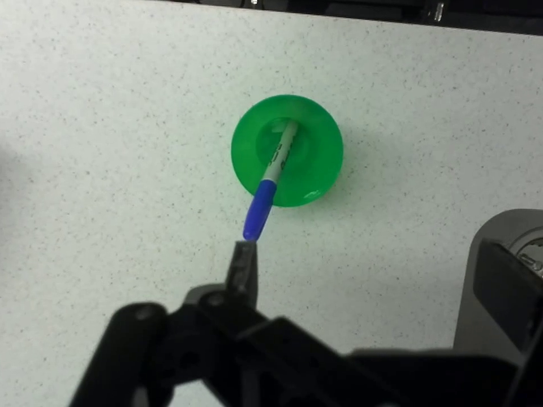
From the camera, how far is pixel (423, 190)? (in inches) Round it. About 15 in.
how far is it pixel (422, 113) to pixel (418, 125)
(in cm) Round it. About 1 cm.
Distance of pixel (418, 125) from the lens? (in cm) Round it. About 36 cm.
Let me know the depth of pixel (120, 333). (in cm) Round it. About 10 cm.
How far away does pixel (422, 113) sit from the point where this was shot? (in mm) About 360 mm.
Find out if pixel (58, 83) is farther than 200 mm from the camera Yes.
